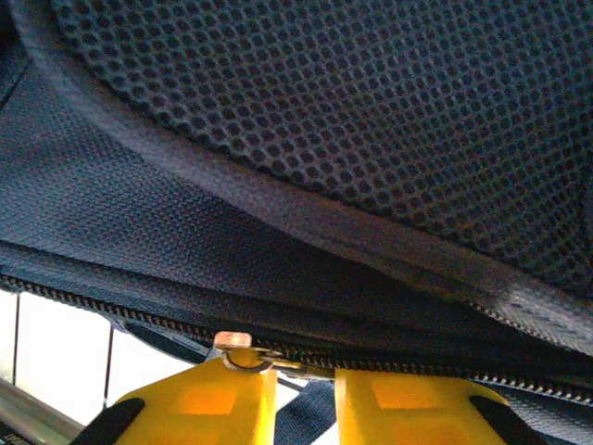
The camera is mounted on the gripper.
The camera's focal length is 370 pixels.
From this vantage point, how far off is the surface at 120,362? I'd say 25.4 centimetres.
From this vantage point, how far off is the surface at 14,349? I'd say 29.9 centimetres.
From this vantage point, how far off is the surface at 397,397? I'd say 6.5 centimetres.
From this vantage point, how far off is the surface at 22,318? I'd say 29.1 centimetres.
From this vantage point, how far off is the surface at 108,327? I'd say 25.5 centimetres.
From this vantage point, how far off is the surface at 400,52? I'd say 8.1 centimetres.
